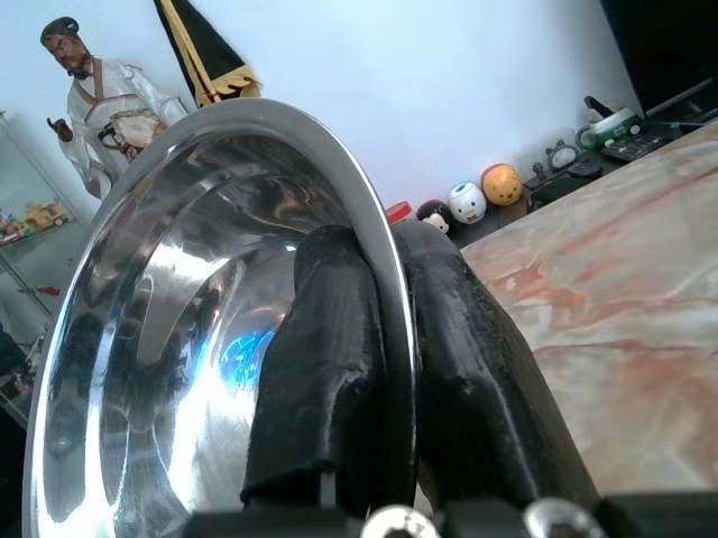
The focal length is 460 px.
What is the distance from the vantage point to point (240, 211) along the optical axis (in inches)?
5.90

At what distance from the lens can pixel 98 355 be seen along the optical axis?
167 mm

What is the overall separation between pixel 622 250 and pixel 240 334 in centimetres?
44.9

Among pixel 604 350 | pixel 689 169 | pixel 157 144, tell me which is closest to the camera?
pixel 157 144

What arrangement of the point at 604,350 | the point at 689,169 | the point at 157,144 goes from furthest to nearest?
the point at 689,169, the point at 604,350, the point at 157,144

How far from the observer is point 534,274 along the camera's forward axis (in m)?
0.542

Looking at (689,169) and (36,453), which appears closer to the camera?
(36,453)

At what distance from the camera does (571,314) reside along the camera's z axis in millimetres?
423

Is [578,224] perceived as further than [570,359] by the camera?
Yes

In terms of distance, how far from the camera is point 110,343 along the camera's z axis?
168 millimetres

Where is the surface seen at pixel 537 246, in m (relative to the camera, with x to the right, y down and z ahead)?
(0.252, -0.027, 0.606)

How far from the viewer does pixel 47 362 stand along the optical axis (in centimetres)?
16.0

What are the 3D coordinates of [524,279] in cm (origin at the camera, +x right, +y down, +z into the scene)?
(20.9, 1.7, 54.3)

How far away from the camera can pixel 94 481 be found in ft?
0.506

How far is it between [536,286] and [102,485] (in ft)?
1.534

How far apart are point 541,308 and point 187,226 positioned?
0.402 meters

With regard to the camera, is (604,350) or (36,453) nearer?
(36,453)

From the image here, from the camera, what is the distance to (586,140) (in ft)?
4.189

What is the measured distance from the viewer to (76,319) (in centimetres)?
16.3

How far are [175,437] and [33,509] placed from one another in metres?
0.045

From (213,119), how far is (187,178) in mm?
32

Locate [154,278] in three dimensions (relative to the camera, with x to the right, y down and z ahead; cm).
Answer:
(-7.5, 0.5, 16.8)

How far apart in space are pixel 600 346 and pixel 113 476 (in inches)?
13.72
